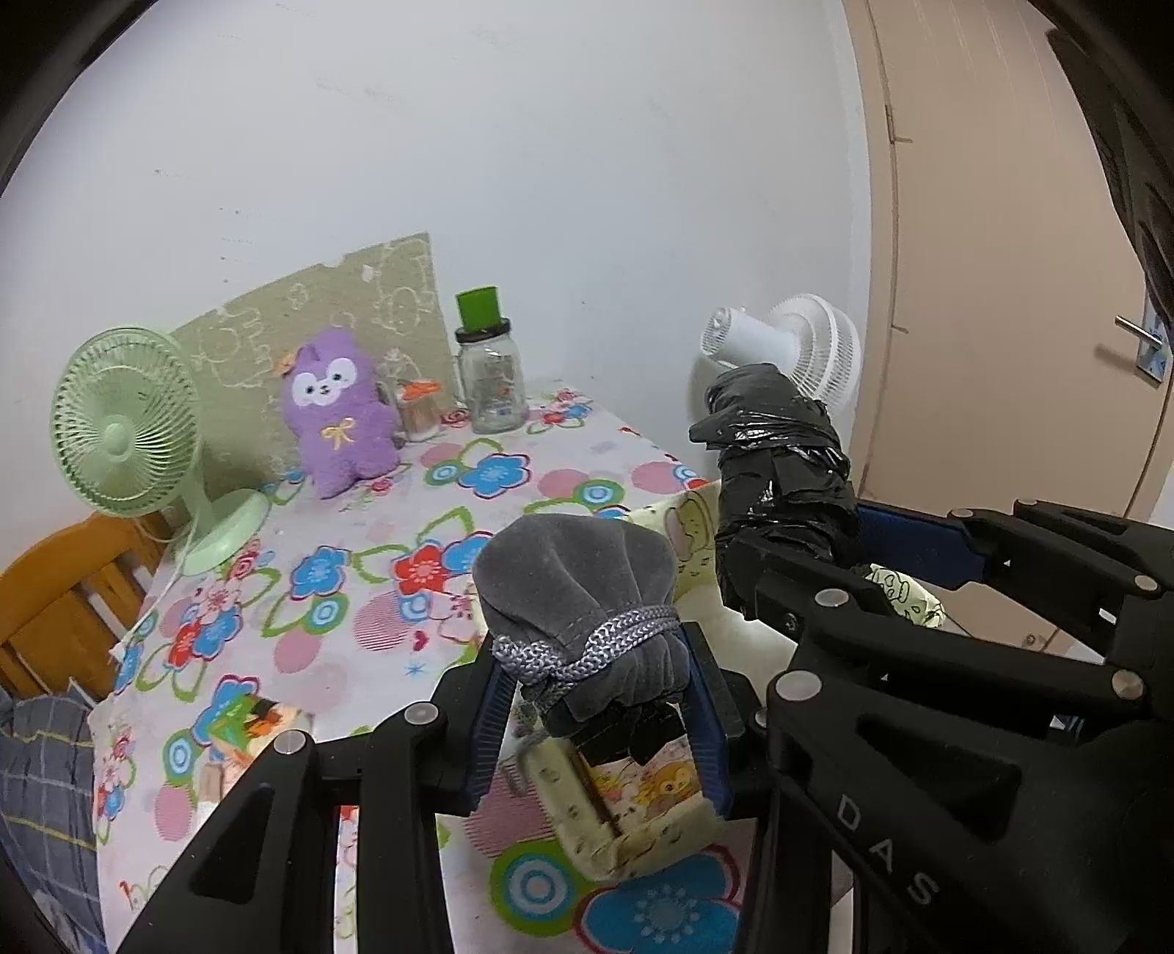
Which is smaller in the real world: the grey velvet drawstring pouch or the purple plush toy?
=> The grey velvet drawstring pouch.
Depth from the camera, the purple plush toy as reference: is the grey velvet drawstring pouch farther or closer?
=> Closer.
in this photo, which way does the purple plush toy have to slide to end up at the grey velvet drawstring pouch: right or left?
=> Right.
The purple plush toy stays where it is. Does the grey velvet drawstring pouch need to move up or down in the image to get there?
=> Up.
